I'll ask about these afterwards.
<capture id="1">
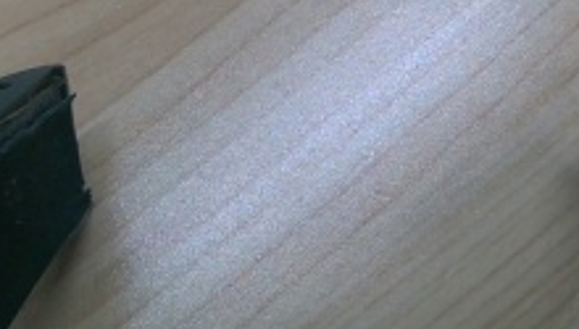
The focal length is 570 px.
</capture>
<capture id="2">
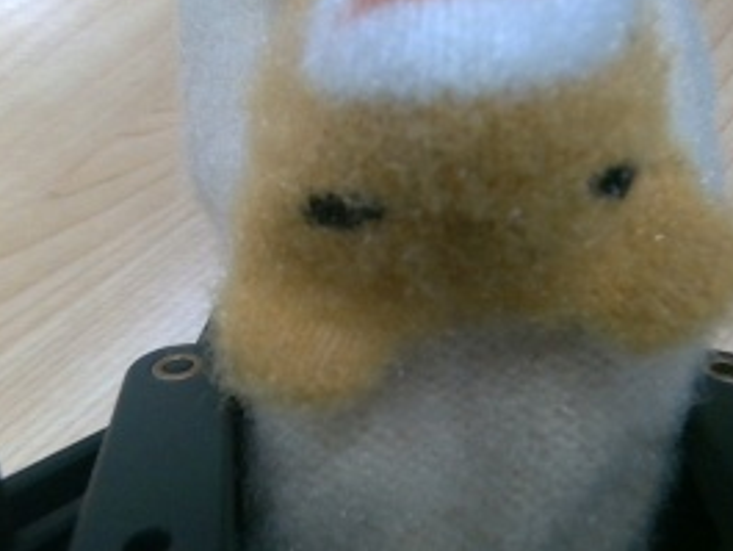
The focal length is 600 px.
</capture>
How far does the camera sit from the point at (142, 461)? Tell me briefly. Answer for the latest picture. The point at (142, 461) sits about 6.4 cm away.
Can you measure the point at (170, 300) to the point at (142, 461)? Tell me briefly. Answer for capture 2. My estimate is 11.1 cm.
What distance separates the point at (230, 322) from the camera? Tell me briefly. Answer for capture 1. It's about 9.5 cm away.
